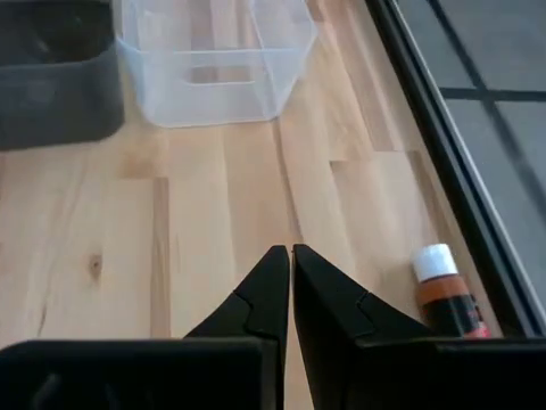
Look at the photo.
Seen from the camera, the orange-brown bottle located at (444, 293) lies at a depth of 10 inches.
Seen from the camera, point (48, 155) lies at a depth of 11 inches.
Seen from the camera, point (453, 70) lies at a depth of 69 inches.
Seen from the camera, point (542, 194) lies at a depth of 58 inches.
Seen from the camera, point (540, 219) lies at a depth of 56 inches.
